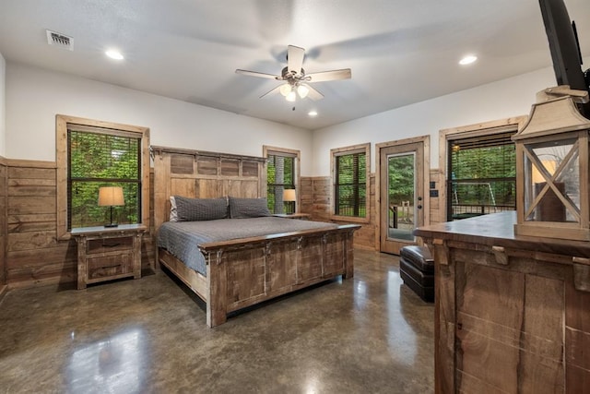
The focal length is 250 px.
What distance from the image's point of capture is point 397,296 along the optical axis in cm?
304

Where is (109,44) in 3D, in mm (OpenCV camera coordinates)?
(-2132, -1746, 2869)

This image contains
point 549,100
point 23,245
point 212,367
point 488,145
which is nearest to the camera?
point 549,100

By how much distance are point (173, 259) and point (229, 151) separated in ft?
8.35

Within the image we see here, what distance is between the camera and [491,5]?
2.25 m

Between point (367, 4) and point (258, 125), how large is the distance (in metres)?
3.77

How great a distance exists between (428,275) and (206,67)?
3834 millimetres

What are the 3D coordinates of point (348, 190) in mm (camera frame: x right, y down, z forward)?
(1306, -156, 6051)

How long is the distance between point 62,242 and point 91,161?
1251mm

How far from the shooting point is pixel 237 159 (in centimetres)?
513

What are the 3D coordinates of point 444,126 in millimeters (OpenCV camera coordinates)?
(2606, -1219, 4348)

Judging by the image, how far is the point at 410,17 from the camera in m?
2.40

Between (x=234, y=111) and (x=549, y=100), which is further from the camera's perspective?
(x=234, y=111)

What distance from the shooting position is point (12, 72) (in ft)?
10.7

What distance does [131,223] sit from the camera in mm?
4133

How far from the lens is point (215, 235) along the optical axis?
2619 mm

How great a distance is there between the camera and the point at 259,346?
6.81 feet

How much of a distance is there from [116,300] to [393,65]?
4530 mm

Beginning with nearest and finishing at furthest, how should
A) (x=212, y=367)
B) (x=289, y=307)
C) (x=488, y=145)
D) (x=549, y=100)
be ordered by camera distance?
1. (x=549, y=100)
2. (x=212, y=367)
3. (x=289, y=307)
4. (x=488, y=145)

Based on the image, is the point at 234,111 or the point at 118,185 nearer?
the point at 118,185

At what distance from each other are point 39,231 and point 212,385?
139 inches

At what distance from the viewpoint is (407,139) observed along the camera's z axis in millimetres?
4836

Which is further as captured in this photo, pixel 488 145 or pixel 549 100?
pixel 488 145
